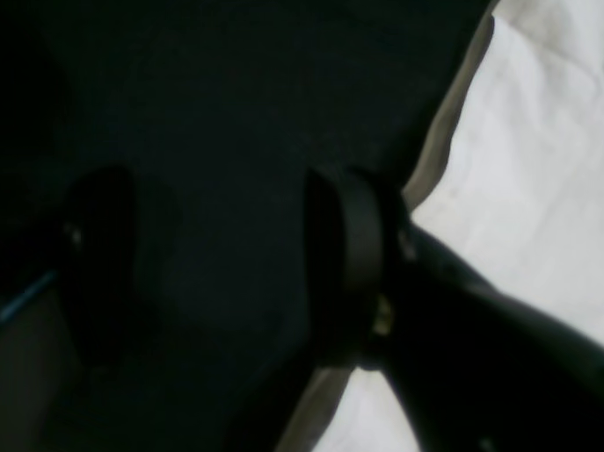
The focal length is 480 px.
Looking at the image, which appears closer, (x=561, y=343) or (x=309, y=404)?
(x=561, y=343)

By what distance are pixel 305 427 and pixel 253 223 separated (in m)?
0.086

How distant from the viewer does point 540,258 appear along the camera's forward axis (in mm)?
217

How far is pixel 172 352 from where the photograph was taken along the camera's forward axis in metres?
0.187

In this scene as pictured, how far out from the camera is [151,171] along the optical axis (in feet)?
0.587

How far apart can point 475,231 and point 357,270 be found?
0.460ft

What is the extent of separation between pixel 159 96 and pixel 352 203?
12.1 cm

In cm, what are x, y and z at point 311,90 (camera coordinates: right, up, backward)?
(0.3, 5.3, -19.0)

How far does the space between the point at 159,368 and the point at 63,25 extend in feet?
0.454

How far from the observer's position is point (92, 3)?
0.169 metres

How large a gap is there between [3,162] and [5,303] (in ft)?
0.418

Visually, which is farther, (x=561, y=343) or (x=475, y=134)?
(x=475, y=134)

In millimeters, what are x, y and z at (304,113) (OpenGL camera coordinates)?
(0, 44, -190)

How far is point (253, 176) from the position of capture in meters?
0.188

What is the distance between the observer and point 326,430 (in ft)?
0.648

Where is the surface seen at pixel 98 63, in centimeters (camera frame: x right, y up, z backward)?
(-7.7, 6.2, -17.1)

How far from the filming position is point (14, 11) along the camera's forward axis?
0.163 metres

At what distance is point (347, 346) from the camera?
0.292 ft

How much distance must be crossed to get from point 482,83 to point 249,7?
0.099 m

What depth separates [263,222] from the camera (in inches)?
7.49

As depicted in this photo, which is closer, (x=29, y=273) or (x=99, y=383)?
(x=29, y=273)
